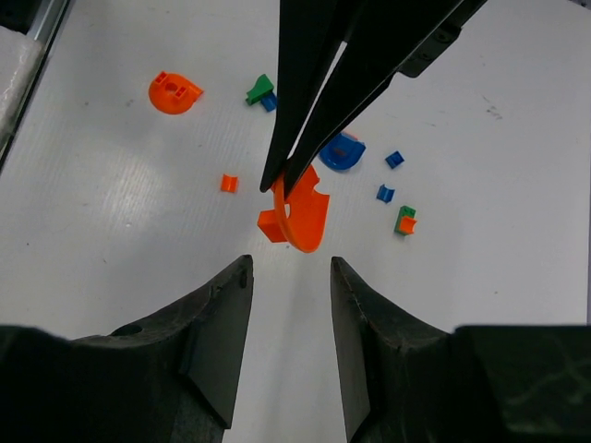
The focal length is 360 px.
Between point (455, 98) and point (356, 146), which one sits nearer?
point (356, 146)

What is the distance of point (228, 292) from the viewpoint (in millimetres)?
106

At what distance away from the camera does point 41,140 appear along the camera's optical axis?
0.348 meters

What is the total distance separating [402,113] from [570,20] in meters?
0.364

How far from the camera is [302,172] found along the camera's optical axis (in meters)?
0.151

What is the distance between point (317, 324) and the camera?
38.4 centimetres

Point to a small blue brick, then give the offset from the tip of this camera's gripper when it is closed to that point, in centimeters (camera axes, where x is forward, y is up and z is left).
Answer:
(394, 159), offset (28.6, 9.1, -11.6)

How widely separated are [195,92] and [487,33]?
1.394 ft

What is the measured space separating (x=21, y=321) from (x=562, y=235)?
2.073ft

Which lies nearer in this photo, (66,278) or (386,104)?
(66,278)

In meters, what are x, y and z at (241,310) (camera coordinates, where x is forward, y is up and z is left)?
(0.125, -0.031, 0.021)

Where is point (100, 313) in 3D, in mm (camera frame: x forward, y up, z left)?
(335, -88, 189)

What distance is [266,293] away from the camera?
37.7 cm

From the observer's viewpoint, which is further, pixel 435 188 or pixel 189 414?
pixel 435 188

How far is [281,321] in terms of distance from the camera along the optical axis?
0.376 metres

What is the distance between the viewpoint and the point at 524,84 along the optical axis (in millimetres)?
520

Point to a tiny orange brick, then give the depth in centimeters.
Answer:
[228, 183], 38.2 centimeters

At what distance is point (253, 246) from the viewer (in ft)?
1.253

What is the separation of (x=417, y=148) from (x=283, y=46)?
0.371 metres
